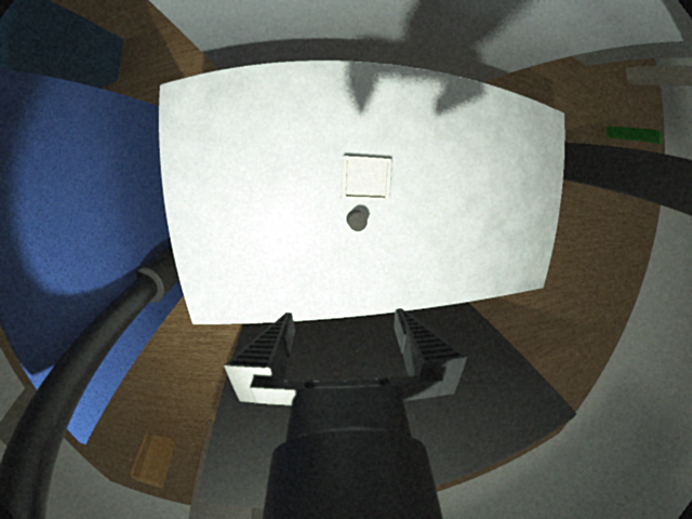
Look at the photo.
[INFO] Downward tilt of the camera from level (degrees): 68
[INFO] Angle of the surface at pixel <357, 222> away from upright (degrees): 90
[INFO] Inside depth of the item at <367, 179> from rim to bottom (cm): 1.1
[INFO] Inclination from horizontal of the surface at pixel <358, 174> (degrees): 0
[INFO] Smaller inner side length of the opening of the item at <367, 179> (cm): 7.1
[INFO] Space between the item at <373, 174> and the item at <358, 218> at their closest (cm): 2.1
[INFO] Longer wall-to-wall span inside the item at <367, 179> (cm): 8.0
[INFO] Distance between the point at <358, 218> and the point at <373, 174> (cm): 9.3
